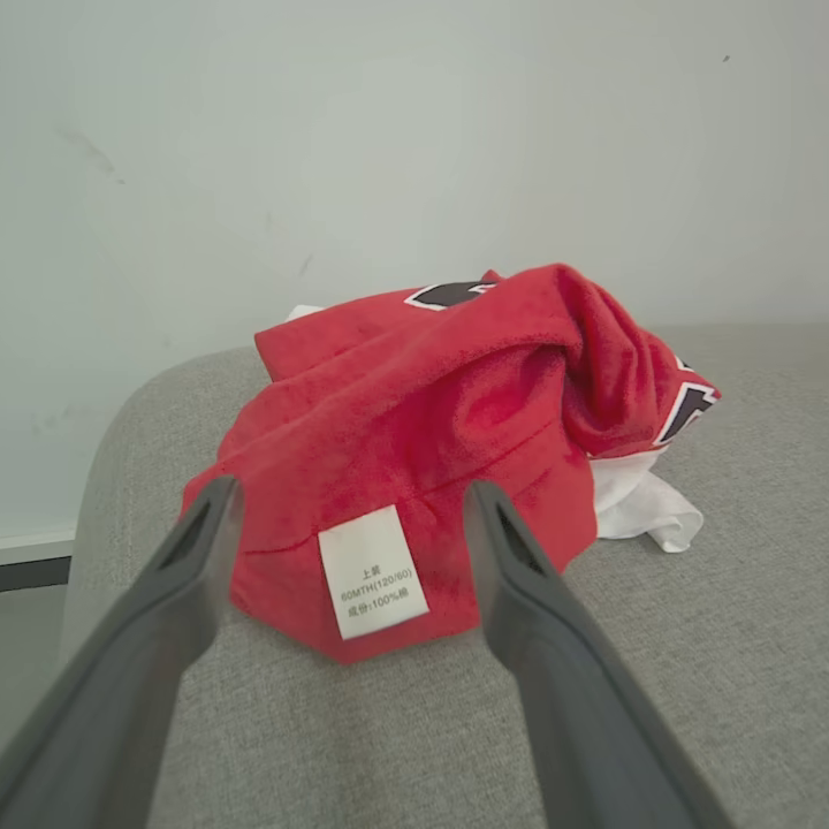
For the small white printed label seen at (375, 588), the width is 1.0 inches.
